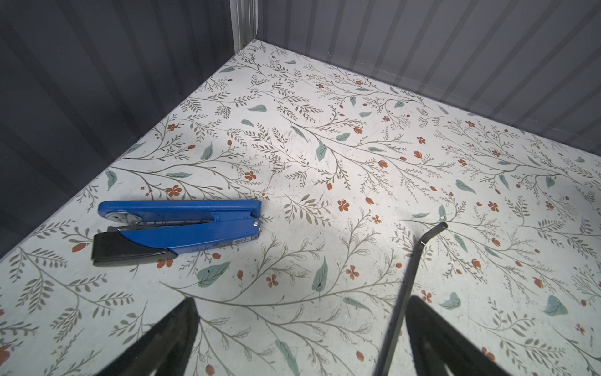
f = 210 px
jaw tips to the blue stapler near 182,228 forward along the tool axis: 105 millimeters
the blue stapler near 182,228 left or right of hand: Left
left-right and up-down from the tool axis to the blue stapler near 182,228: Left: 112 millimeters; down: 35 millimeters
